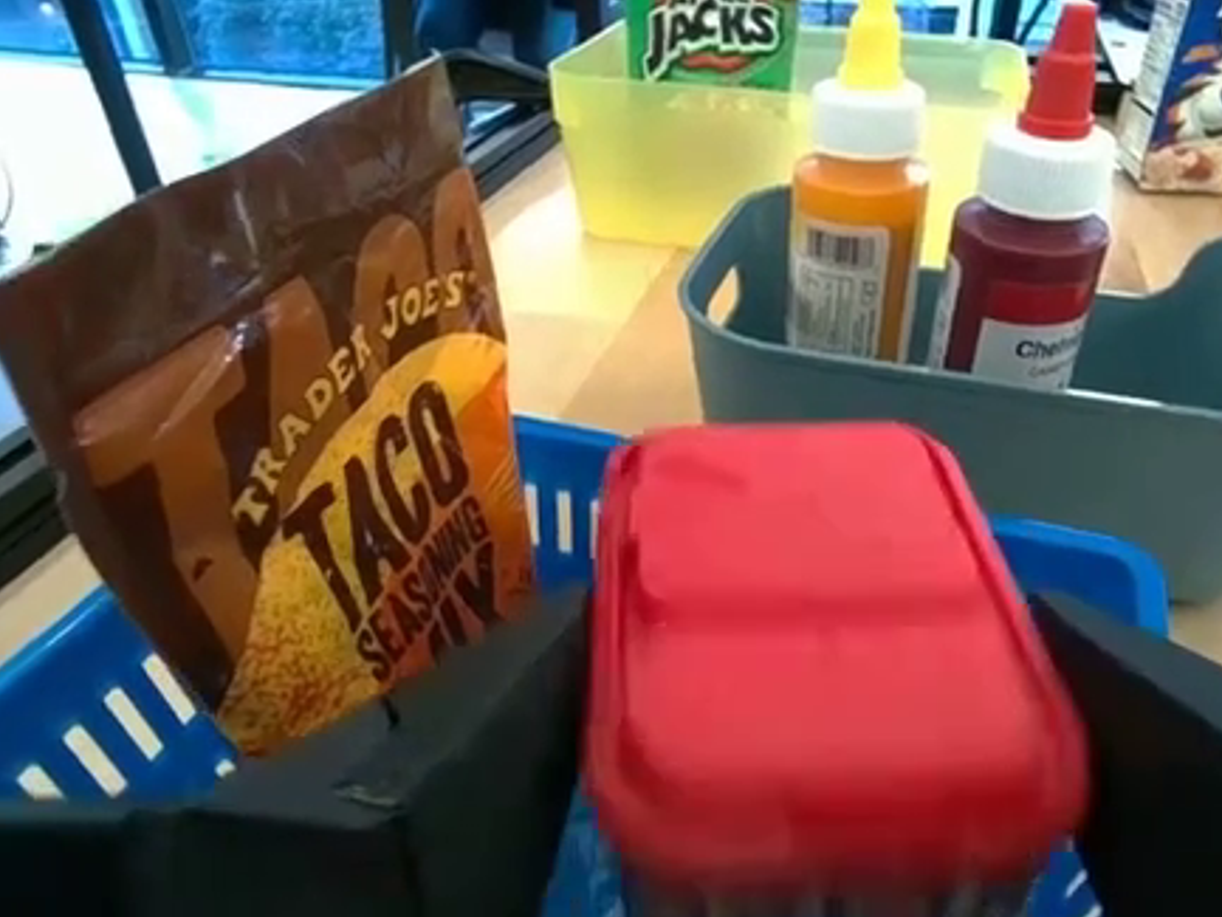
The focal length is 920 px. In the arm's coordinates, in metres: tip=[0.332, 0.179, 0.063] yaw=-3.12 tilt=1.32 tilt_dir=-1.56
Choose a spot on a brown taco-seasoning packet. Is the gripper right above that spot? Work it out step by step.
Brown taco-seasoning packet: at (289, 489)
Spot straight below the gripper: (804, 625)
Error right in the picture ≈ -0.058 m
Error up in the picture ≈ 0.002 m
Picture right, in the arm's axes = (cos(yaw), sin(yaw)) = (cos(-3.12), sin(-3.12)) = (-1.000, -0.022)
Picture up, in the arm's axes = (-sin(yaw), cos(yaw)) = (0.022, -1.000)
Move = error right × picture right + error up × picture up = -0.058 × (-1.000, -0.022) + 0.002 × (0.022, -1.000) = (0.058, -0.001) m
Target = tip + move = (0.332, 0.179) + (0.058, -0.001) = (0.390, 0.178) m
Distance to move = √(0.058² + (-0.001)²) = 0.058 m
Lined up (within 0.02 m)? 0.058 ≥ 0.02, so no
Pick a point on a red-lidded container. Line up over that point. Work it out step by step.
Red-lidded container: at (831, 678)
Spot straight below the gripper: (804, 625)
Error right in the picture ≈ 0.000 m
Error up in the picture ≈ -0.022 m
Picture right, in the arm's axes = (cos(yaw), sin(yaw)) = (cos(-3.12), sin(-3.12)) = (-1.000, -0.022)
Picture up, in the arm's axes = (-sin(yaw), cos(yaw)) = (0.022, -1.000)
Move = error right × picture right + error up × picture up = 0.000 × (-1.000, -0.022) + (-0.022) × (0.022, -1.000) = (0.000, 0.022) m
Target = tip + move = (0.332, 0.179) + (0.000, 0.022) = (0.332, 0.201) m
Distance to move = √(0.000² + 0.022²) = 0.022 m
Lined up already (within 0.02 m)? 0.022 ≥ 0.02, so no
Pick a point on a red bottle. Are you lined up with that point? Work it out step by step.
Red bottle: at (1034, 218)
Spot straight below the gripper: (804, 625)
Error right in the picture ≈ 0.056 m
Error up in the picture ≈ 0.111 m
Picture right, in the arm's axes = (cos(yaw), sin(yaw)) = (cos(-3.12), sin(-3.12)) = (-1.000, -0.022)
Picture up, in the arm's axes = (-sin(yaw), cos(yaw)) = (0.022, -1.000)
Move = error right × picture right + error up × picture up = 0.056 × (-1.000, -0.022) + 0.111 × (0.022, -1.000) = (-0.054, -0.112) m
Target = tip + move = (0.332, 0.179) + (-0.054, -0.112) = (0.278, 0.067) m
Distance to move = √((-0.054)² + (-0.112)²) = 0.124 m
Lined up (within 0.02 m)? 0.124 ≥ 0.02, so no
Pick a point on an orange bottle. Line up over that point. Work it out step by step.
Orange bottle: at (862, 204)
Spot straight below the gripper: (804, 625)
Error right in the picture ≈ 0.025 m
Error up in the picture ≈ 0.141 m
Picture right, in the arm's axes = (cos(yaw), sin(yaw)) = (cos(-3.12), sin(-3.12)) = (-1.000, -0.022)
Picture up, in the arm's axes = (-sin(yaw), cos(yaw)) = (0.022, -1.000)
Move = error right × picture right + error up × picture up = 0.025 × (-1.000, -0.022) + 0.141 × (0.022, -1.000) = (-0.022, -0.142) m
Target = tip + move = (0.332, 0.179) + (-0.022, -0.142) = (0.310, 0.037) m
Distance to move = √((-0.022)² + (-0.142)²) = 0.144 m
Lined up already (within 0.02 m)? 0.144 ≥ 0.02, so no
